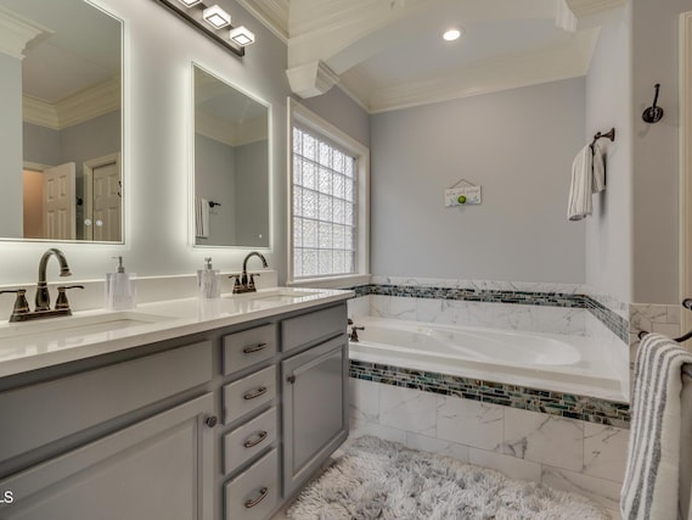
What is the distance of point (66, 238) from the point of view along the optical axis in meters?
1.27

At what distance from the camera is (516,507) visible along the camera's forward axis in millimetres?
1598

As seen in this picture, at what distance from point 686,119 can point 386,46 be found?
5.29ft

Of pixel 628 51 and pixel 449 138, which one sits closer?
pixel 628 51

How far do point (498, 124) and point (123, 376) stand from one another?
10.4ft

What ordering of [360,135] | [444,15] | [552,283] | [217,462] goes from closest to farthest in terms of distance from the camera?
[217,462] → [444,15] → [552,283] → [360,135]

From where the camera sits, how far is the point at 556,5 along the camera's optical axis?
1.88 metres

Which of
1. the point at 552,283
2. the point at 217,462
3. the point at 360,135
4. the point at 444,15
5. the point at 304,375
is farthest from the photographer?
the point at 360,135

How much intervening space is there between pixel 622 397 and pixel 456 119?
2424 mm

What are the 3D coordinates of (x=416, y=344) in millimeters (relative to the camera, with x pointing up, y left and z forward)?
(-706, -590, 2997)

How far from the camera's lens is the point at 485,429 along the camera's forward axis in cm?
193

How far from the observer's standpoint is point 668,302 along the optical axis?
1.66 meters

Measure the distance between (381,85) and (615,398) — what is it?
9.84ft

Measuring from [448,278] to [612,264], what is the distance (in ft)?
4.37

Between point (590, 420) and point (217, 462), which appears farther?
point (590, 420)

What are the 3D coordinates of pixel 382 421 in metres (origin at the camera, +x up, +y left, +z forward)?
(-0.99, -0.22, 2.18)

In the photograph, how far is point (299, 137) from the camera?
2.77 metres

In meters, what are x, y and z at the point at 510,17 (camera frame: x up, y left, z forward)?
(1.33, -0.90, 1.97)

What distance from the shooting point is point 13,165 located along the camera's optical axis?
1145mm

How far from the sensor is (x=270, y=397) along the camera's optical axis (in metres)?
1.35

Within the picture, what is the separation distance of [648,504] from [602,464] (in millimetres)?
1357

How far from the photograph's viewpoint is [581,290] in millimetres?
2771
